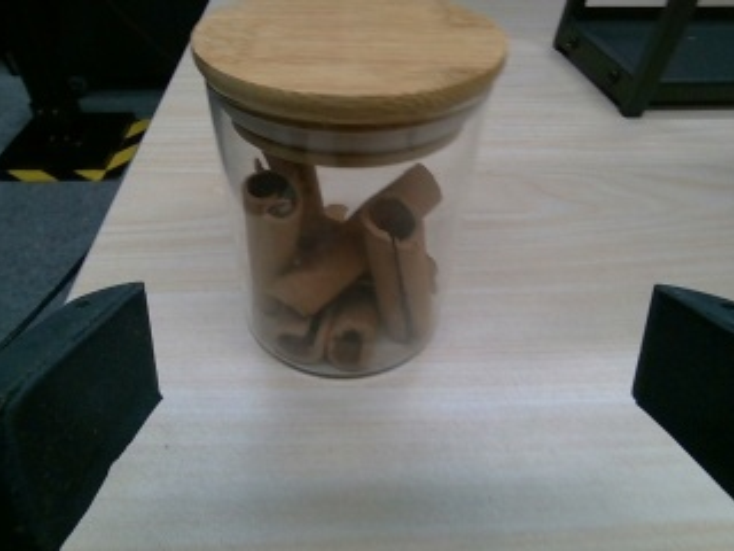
> I want to know how far the bamboo lid at column 349, row 58 is from the camera. Reply in plain English.
Roughly 99 millimeters from the viewpoint.
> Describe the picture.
A clear jar with a round wooden lid holds brown rolled sticks that look like cinnamon, standing on a light table between two dark gripper fingers.
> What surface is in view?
A pale wood-grain tabletop
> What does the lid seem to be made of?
It seems to be made of wood, possibly bamboo.
